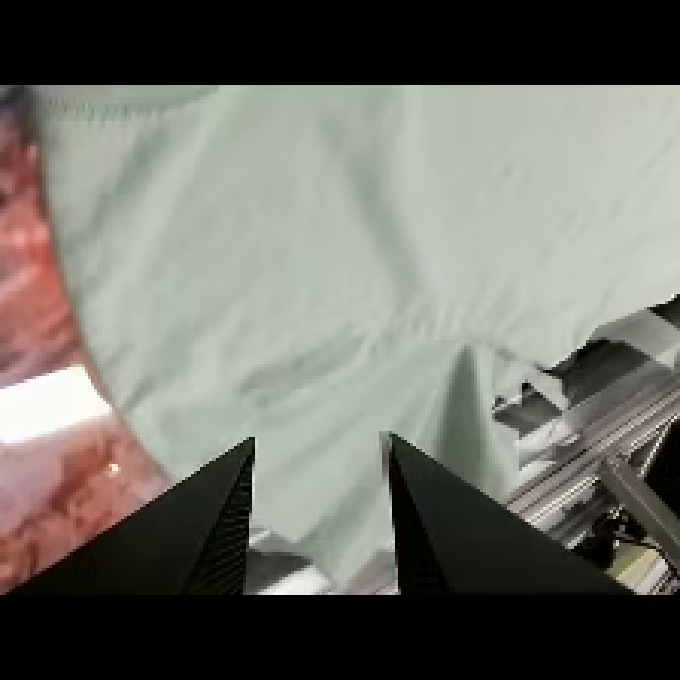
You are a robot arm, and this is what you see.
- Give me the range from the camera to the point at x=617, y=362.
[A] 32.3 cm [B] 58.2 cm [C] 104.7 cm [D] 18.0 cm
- [B] 58.2 cm
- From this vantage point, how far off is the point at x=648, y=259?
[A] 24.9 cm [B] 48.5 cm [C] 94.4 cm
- [B] 48.5 cm
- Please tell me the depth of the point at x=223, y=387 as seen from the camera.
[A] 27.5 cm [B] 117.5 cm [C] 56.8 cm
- [A] 27.5 cm
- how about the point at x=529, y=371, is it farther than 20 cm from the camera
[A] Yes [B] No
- [A] Yes
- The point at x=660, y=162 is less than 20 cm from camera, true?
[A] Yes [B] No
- [B] No
